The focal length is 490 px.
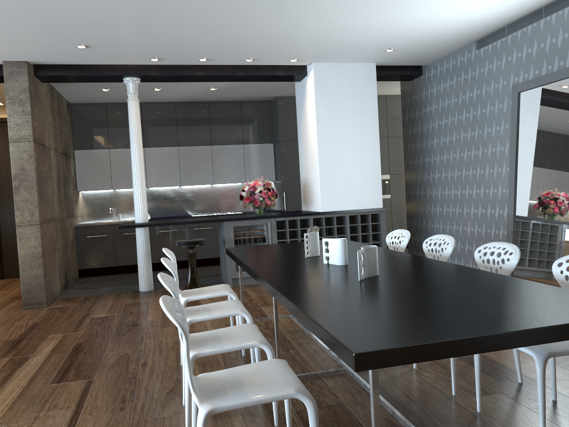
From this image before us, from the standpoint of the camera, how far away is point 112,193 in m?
9.11

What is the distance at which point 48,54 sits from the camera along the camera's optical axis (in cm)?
572

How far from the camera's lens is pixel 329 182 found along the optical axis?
6.89 m

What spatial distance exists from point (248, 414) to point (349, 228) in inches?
189

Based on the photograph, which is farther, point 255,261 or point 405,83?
point 405,83

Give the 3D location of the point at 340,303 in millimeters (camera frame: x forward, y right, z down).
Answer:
(2196, 249, 400)

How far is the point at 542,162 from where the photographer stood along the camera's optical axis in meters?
5.11

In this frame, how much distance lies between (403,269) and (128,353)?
2389 mm

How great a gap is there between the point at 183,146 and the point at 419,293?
736 centimetres

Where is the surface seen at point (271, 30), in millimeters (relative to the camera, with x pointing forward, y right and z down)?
(5333, -135, -1982)

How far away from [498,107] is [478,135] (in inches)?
19.3

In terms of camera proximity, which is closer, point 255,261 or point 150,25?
point 255,261

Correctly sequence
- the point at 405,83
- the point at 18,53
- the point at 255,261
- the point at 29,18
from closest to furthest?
1. the point at 255,261
2. the point at 29,18
3. the point at 18,53
4. the point at 405,83

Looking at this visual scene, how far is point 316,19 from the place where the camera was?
16.6ft

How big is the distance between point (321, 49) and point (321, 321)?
4.92 metres

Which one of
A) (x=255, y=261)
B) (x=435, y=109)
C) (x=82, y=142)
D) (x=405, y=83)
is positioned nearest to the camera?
(x=255, y=261)

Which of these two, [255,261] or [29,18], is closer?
[255,261]

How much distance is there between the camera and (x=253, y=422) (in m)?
2.68

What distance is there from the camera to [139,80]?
6684 mm

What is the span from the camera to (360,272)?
2713mm

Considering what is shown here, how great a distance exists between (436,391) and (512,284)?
94cm

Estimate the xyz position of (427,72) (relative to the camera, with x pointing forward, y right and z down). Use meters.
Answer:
(7.34, 2.13, -2.11)

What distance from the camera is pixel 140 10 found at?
456 cm
